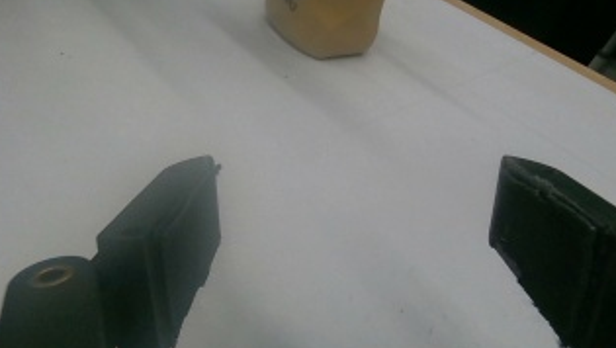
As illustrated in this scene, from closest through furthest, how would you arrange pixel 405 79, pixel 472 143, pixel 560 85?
pixel 472 143 < pixel 405 79 < pixel 560 85

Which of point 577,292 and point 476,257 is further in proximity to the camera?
point 476,257

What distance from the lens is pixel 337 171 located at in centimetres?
20.5

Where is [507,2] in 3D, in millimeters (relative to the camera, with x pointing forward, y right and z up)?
(1658, 797, 683)

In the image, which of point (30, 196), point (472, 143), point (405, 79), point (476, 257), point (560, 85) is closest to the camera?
point (30, 196)

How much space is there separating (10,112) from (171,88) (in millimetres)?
71

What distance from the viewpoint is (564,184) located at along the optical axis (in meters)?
0.08

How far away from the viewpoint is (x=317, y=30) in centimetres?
27.0

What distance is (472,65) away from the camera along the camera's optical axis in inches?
13.21

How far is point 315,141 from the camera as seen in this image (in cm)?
21.8

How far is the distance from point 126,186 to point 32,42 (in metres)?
0.12

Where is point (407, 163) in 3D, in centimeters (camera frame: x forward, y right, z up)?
(22.2, 5.3, 0.6)

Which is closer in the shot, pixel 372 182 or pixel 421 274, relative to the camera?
pixel 421 274

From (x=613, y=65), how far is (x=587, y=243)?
1703mm

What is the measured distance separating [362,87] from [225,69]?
0.09m

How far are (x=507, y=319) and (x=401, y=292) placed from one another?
0.04 m

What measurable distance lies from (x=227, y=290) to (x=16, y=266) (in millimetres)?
67

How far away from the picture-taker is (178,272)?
7.5 centimetres

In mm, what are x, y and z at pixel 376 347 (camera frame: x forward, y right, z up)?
(143, 23, -58)

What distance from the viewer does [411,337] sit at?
0.15 meters

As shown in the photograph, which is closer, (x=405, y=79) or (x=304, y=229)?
(x=304, y=229)

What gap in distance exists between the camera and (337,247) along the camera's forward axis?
0.17 metres

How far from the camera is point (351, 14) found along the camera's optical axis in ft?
0.87
